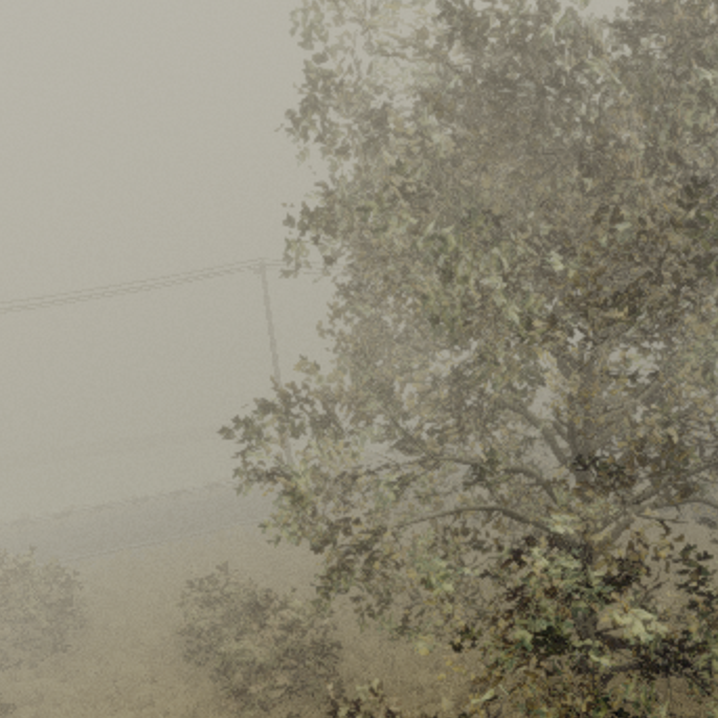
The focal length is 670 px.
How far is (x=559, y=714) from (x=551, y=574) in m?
1.94

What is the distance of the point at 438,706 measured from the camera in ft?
48.1

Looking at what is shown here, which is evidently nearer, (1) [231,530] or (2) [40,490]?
(1) [231,530]

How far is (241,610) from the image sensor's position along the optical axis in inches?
712

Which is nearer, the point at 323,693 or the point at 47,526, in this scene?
the point at 323,693

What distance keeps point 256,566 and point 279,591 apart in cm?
323

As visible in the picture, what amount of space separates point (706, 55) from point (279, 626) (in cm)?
1436

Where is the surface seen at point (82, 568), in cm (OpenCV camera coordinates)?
(-1155, 909, 2892)

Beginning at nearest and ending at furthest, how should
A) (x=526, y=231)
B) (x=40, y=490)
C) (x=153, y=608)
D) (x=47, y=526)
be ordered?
(x=526, y=231) → (x=153, y=608) → (x=47, y=526) → (x=40, y=490)

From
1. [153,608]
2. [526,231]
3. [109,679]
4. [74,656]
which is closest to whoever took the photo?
[526,231]

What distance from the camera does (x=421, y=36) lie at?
9.37 metres

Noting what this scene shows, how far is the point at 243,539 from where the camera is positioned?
30754mm

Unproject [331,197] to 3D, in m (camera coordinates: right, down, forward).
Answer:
(-0.29, -2.02, 9.34)

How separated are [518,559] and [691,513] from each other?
70.7 ft

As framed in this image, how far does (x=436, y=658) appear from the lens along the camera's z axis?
1724cm

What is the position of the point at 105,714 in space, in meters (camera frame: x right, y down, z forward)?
(-6.31, 9.01, 16.49)

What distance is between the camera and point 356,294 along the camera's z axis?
38.6ft

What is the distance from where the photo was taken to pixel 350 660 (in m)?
17.4

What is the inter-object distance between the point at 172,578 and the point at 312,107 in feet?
72.7

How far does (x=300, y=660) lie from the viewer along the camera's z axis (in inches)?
636

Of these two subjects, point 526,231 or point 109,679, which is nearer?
point 526,231
